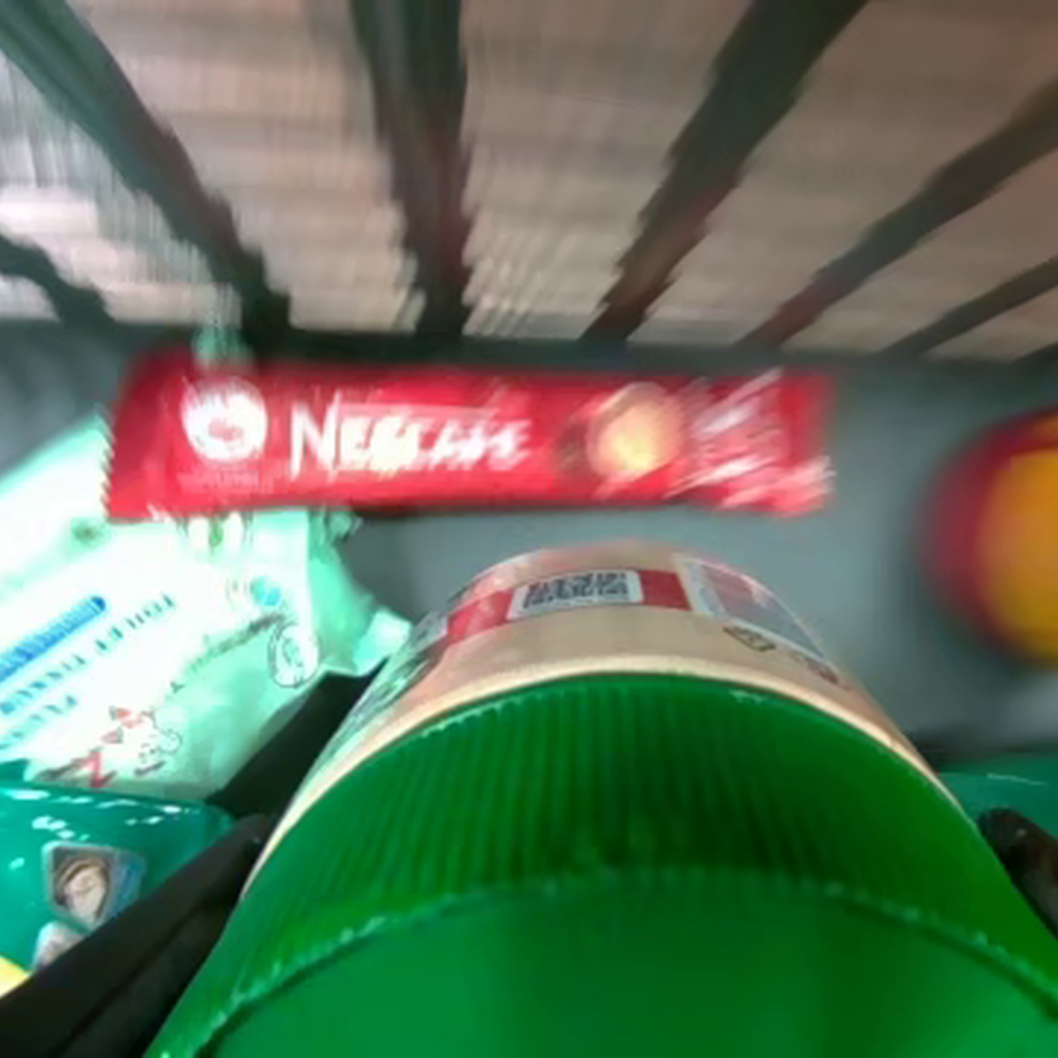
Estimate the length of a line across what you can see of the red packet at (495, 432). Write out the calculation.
True span ≈ 15.0 cm
Edges: (112, 436), (820, 430)
Span in the image = √((820 - 112)² + (436 - 430)²) = 708 px
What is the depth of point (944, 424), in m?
0.233
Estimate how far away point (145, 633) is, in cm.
18.7
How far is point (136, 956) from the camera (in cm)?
6.5
